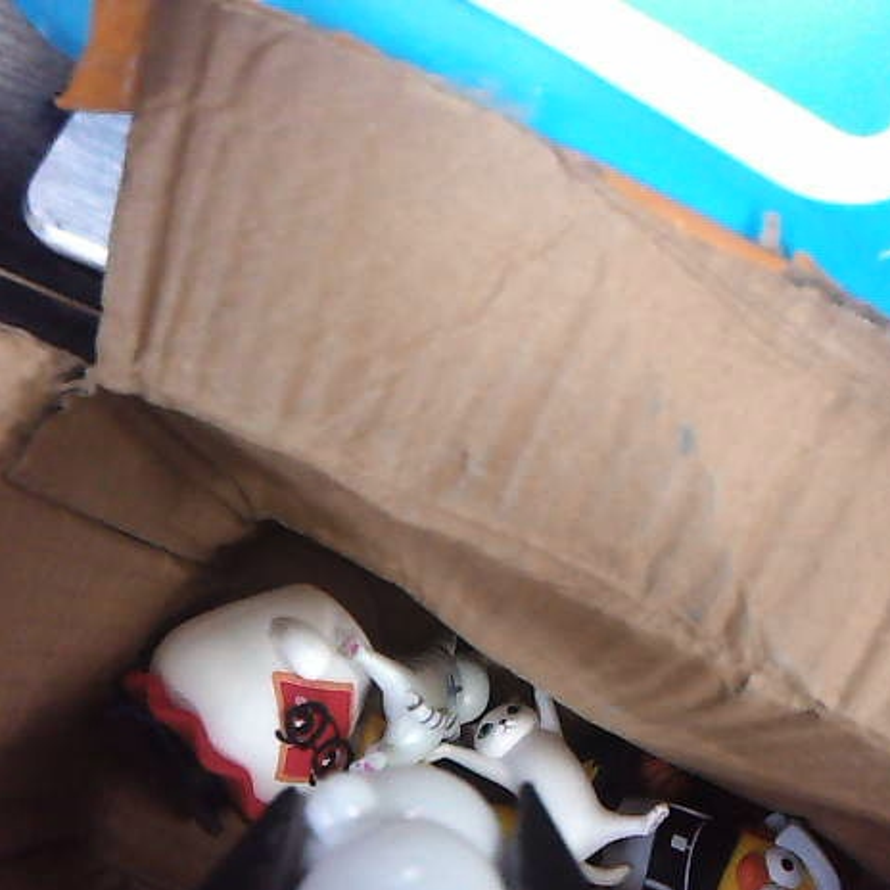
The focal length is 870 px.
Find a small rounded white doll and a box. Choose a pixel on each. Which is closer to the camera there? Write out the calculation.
Small rounded white doll: pixel (518, 743), depth ≈ 23.0 cm
Box: pixel (791, 551), depth ≈ 12.1 cm
Comparison: 12.1 < 23.0
Closer: box
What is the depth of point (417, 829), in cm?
9.2
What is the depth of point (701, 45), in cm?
12.8
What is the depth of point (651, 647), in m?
0.14
